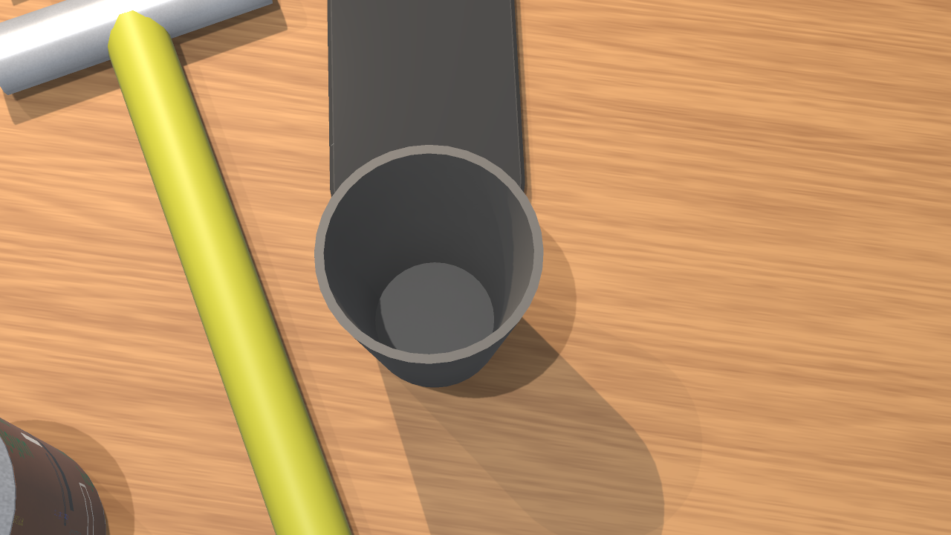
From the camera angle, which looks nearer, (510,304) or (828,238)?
(510,304)

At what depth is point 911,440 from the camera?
1.637ft

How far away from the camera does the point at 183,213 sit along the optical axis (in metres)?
0.496

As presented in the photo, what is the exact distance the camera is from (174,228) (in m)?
0.499

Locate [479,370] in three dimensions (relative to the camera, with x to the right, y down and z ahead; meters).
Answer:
(0.002, 0.038, 0.501)

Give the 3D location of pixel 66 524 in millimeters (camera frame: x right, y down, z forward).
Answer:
(-132, 83, 435)

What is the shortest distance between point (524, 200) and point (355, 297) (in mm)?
77

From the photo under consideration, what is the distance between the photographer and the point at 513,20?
539 mm

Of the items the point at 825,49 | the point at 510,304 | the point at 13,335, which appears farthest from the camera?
the point at 825,49

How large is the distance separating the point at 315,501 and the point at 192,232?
0.357 ft

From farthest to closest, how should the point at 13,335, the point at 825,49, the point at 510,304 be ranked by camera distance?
1. the point at 825,49
2. the point at 13,335
3. the point at 510,304

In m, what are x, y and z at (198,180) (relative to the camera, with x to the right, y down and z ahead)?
(-0.103, -0.032, 0.500)

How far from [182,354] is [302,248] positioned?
61 mm

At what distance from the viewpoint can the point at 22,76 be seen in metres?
0.519

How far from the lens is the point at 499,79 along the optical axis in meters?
0.531

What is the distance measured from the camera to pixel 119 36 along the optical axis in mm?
517

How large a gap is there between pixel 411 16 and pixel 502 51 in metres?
0.040

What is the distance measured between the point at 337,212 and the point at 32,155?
16.4cm

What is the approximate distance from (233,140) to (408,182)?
0.363 feet

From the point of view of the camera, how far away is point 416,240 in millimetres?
493

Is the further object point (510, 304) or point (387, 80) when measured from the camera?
point (387, 80)

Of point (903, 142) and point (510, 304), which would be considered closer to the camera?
point (510, 304)

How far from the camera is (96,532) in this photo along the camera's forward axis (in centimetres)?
47.0
